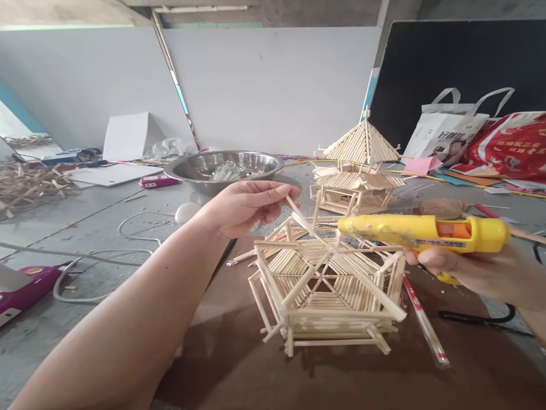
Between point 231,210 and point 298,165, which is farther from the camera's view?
point 298,165

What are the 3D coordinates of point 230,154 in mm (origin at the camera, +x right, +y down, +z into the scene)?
(-138, -224, 624)

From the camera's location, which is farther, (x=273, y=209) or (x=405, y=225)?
(x=273, y=209)

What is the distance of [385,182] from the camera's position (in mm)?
367

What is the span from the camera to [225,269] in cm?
31.9

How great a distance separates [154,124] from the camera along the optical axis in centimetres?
92.6

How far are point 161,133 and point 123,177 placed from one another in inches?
15.94

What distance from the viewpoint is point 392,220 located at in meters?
0.123

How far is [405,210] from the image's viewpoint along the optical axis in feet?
1.443

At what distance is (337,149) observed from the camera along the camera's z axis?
366mm

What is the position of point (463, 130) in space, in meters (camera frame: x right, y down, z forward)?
(0.689, -0.359, 0.558)

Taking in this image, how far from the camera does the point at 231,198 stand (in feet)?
0.610

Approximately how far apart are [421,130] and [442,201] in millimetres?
475

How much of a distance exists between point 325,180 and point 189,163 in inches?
15.84

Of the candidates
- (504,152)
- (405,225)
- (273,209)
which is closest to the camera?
(405,225)

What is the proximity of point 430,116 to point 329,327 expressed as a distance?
0.946m

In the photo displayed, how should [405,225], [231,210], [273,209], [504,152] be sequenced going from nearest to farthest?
[405,225], [231,210], [273,209], [504,152]

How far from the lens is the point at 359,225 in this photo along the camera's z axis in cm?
13.9

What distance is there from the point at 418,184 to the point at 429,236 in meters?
0.638

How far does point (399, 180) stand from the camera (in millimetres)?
364

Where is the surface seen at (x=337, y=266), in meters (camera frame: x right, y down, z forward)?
(0.107, 0.134, 0.286)

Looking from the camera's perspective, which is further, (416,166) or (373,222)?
(416,166)

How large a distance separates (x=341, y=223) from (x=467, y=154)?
93.0 cm
